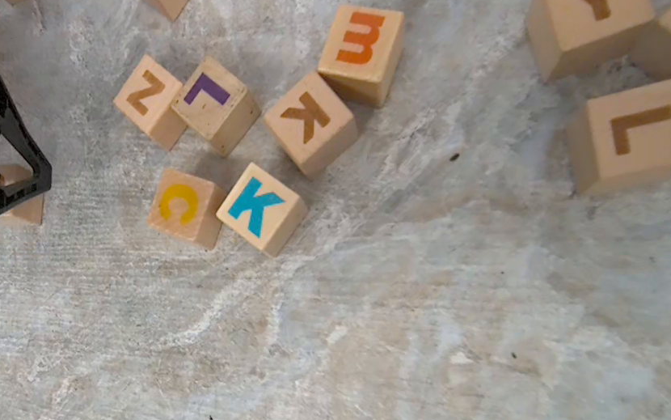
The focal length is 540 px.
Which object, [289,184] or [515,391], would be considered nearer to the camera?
[515,391]

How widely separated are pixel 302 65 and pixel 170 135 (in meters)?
0.08

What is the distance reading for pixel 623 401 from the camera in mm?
263

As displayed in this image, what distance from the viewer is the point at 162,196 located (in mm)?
271

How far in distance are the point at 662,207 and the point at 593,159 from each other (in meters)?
0.04

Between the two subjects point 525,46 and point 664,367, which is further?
point 525,46

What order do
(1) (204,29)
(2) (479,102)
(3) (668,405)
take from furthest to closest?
(1) (204,29), (2) (479,102), (3) (668,405)

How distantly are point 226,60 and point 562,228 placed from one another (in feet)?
0.59

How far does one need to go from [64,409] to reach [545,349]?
0.817 feet

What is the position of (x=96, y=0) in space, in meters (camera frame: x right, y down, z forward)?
(-0.147, -0.122, 0.334)

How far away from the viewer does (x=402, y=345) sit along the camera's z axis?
0.28 m

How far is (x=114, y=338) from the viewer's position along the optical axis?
0.29m

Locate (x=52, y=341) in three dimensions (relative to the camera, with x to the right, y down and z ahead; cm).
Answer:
(-16.8, 7.2, 29.3)

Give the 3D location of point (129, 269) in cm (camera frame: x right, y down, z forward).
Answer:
(-11.7, 3.0, 29.7)

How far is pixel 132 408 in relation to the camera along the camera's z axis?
0.920 ft

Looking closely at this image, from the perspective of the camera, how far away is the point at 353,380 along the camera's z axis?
0.27 meters

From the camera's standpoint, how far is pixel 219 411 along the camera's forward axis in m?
0.28

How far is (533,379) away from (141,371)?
0.621 feet

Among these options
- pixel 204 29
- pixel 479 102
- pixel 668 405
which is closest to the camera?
pixel 668 405

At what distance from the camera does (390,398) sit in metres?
0.27

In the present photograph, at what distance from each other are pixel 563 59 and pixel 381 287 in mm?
110

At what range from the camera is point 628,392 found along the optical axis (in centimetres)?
26.3
